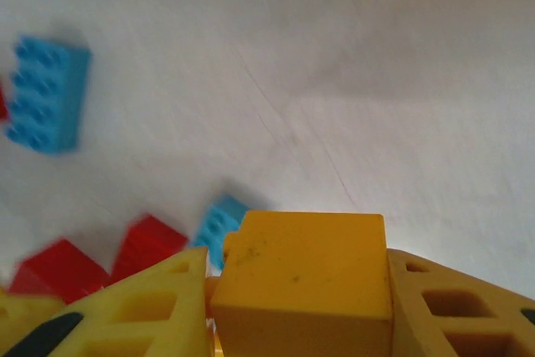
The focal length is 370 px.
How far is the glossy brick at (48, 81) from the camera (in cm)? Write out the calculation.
Real size: about 6.4 cm
Edge pixels: (38, 151), (54, 42)
Size in pixels = sqrt((54 - 38)^2 + (151 - 42)^2) = 110 px
Depth = focal length * real size / size in pixels = 370 * 6.4 / 110 = 21.5 cm
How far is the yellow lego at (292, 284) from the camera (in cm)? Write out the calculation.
Real size: about 3.4 cm
Edge pixels: (217, 284), (388, 284)
Size in pixels = 388 - 217 = 171 px
Depth = focal length * real size / size in pixels = 370 * 3.4 / 171 = 7.4 cm
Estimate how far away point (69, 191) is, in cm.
23.5
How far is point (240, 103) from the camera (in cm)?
19.9
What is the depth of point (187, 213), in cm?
21.9
